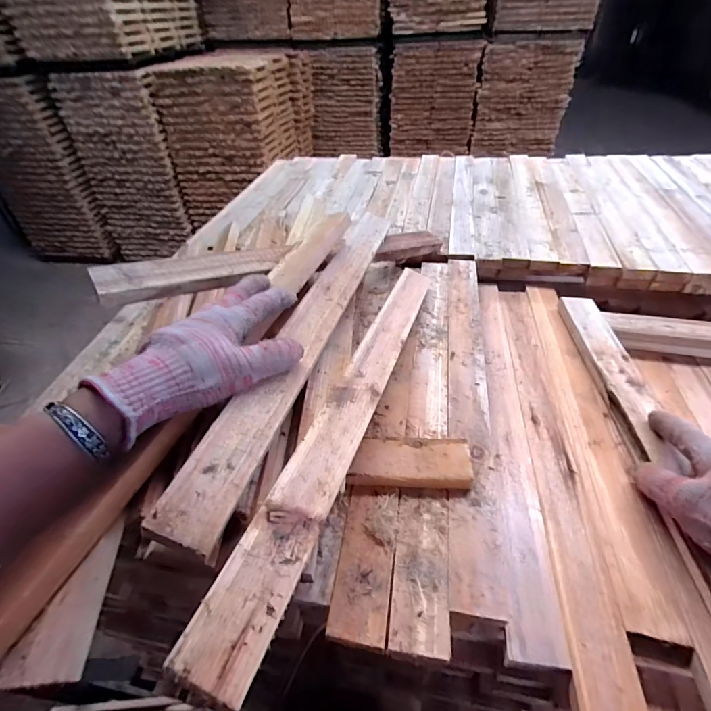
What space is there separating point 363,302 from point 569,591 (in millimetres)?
389

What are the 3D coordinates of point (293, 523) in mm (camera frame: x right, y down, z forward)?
(-40, 108, 253)

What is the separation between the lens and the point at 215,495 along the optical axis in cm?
24.8

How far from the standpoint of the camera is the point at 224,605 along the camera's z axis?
0.210m

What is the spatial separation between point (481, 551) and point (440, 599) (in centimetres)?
4.9

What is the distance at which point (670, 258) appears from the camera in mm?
574

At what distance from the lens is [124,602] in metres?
0.375

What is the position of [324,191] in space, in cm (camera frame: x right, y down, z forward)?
(-6.8, -35.6, 85.6)

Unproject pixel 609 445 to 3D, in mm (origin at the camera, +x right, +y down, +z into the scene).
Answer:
(253, 89, 392)

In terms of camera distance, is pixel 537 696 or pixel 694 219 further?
pixel 694 219

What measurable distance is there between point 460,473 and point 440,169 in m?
0.807

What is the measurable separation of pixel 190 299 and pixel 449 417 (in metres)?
0.355

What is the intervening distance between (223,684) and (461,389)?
325 millimetres

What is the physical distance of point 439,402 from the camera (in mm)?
421

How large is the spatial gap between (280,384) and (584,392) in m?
0.344

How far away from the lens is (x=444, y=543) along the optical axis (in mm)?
315

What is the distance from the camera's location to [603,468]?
1.227ft

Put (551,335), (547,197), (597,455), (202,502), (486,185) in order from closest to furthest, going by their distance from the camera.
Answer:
1. (202,502)
2. (597,455)
3. (551,335)
4. (547,197)
5. (486,185)

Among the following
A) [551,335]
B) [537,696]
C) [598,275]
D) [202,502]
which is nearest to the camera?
[202,502]

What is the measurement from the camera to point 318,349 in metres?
0.362

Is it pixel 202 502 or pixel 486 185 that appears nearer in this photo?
pixel 202 502

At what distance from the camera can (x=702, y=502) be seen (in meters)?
0.281

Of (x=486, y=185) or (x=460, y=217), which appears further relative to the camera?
(x=486, y=185)
